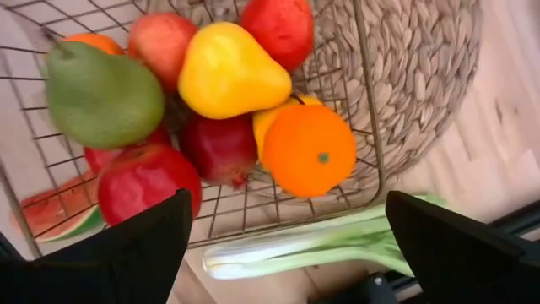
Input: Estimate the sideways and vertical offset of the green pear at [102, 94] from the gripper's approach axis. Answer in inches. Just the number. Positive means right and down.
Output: (-4.9, -1.1)
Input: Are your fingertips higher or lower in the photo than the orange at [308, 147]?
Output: Lower
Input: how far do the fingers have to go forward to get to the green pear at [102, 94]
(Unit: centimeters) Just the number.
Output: 9.0
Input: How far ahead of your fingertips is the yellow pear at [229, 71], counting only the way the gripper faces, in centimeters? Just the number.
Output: 11.2
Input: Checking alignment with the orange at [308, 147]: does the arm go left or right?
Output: right
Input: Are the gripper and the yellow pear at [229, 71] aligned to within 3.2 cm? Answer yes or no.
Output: No
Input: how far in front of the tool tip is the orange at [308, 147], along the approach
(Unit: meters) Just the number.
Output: 0.088
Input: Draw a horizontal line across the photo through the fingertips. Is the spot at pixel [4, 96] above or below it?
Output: Above
